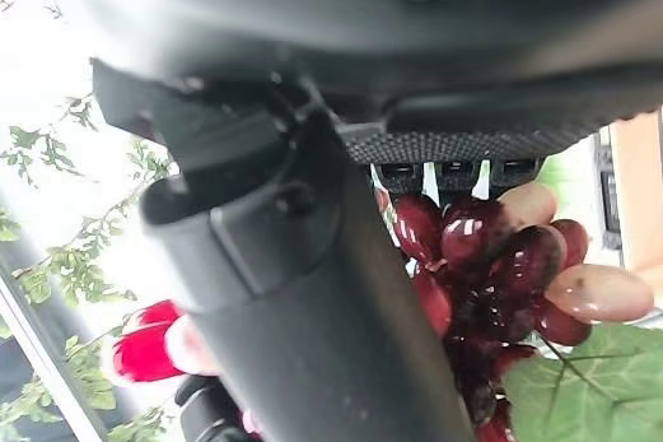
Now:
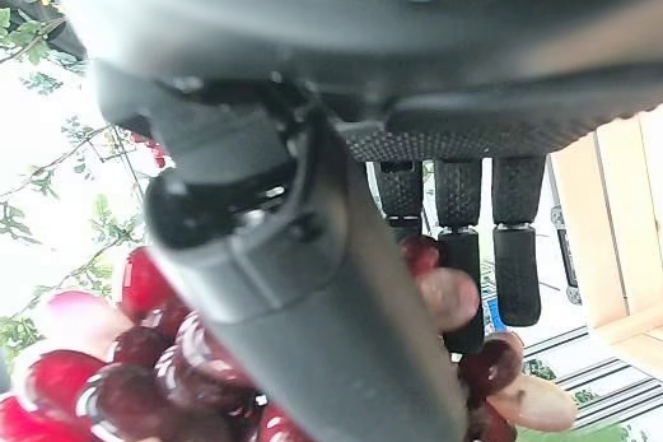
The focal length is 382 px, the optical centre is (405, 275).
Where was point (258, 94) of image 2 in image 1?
on the gripper
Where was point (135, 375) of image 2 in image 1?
hidden
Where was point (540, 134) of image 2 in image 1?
on the gripper
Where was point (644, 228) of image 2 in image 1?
out of view
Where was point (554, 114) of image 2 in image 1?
on the gripper
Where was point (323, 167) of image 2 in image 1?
on the gripper
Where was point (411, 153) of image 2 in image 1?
on the gripper
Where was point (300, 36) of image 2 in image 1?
on the gripper
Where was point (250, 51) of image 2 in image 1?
on the gripper
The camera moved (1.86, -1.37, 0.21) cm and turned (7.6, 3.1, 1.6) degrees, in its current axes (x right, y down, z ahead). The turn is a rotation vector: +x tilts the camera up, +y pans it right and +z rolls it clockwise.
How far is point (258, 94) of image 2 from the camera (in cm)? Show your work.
Match in image 1: it moves with the camera, so can't triangulate
Depth ≈ 5.3 cm
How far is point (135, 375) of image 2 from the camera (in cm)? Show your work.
Match in image 1: hidden, so can't triangulate
Depth ≈ 10.6 cm
